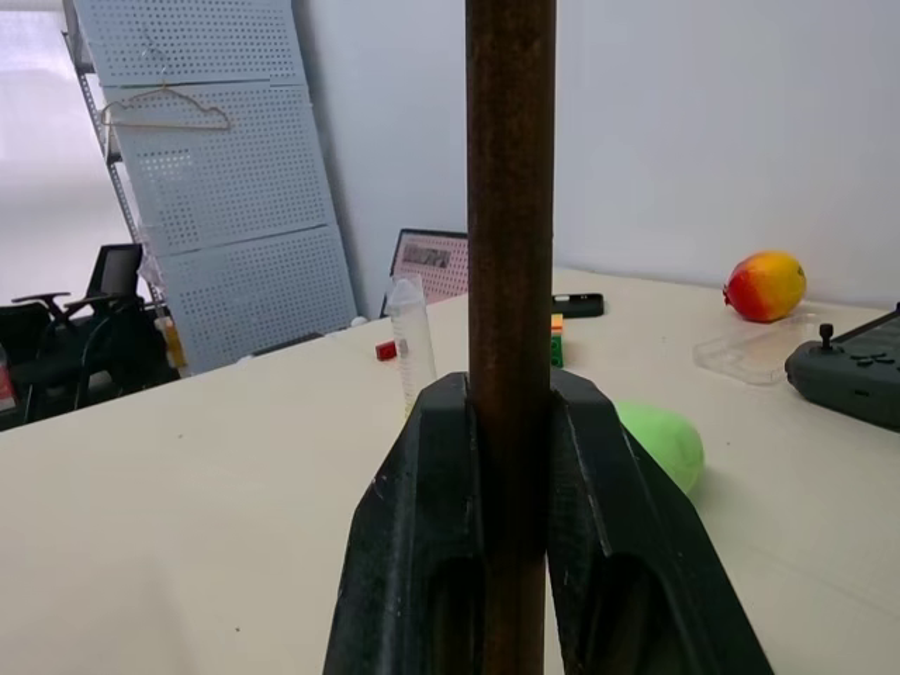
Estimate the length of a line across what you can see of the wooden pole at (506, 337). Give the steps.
Actual size ≈ 1.1 cm
Edge pixels: (468, 337), (549, 337)
Size in pixels = 549 - 468 = 81 px
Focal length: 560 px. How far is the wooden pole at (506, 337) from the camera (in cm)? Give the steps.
Depth = focal length × actual size / size in pixels = 560 × 1.1 / 81 = 7.6 cm
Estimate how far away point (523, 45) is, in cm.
7.0
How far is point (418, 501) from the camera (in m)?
0.064
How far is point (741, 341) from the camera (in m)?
0.518
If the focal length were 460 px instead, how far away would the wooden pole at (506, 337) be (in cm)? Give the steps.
Depth = focal length × actual size / size in pixels = 460 × 1.1 / 81 = 6.2 cm
